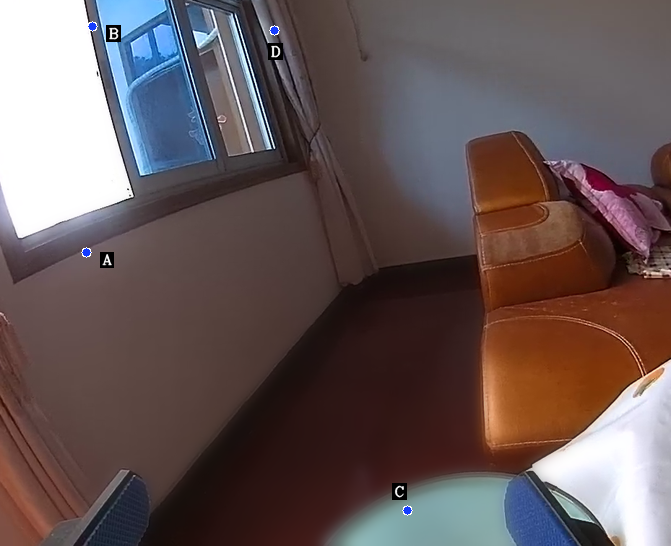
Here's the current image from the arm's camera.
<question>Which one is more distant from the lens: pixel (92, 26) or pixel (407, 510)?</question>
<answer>pixel (92, 26)</answer>
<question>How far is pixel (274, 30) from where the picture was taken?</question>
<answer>2216 mm</answer>
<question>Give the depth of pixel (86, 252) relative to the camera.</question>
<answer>1070 mm</answer>
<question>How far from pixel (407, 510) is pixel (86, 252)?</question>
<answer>1072 mm</answer>
